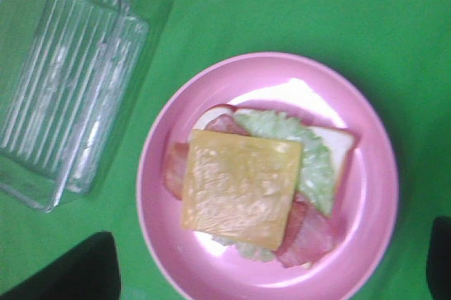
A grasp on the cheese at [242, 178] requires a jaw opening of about 8.5 cm.
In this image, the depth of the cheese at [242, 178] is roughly 31.2 cm.
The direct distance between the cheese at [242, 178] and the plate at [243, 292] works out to 9.7 cm.
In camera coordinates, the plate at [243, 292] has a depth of 33.6 cm.
